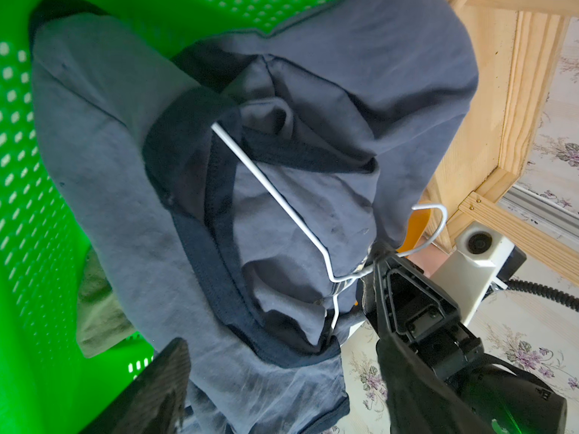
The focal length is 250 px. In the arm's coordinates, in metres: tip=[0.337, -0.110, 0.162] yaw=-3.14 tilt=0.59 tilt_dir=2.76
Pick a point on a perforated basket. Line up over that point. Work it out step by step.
Perforated basket: pixel (9, 243)
Where the gripper would land: (227, 244)
Gap right in the picture ≈ -0.077 m
Gap up in the picture ≈ 0.029 m
Picture right, in the arm's axes = (cos(yaw), sin(yaw)) = (cos(-3.14), sin(-3.14)) = (-1.000, -0.002)
Picture up, in the arm's axes = (-sin(yaw), cos(yaw)) = (0.002, -1.000)
Move = gap right × picture right + gap up × picture up = -0.077 × (-1.000, -0.002) + 0.029 × (0.002, -1.000) = (0.077, -0.029) m
New position = tip + move = (0.337, -0.110) + (0.077, -0.029) = (0.414, -0.139) m
Length of the move = √(0.077² + (-0.029)²) = 0.082 m
Lined up to begin with (within 0.02 m)? 0.082 ≥ 0.02, so no
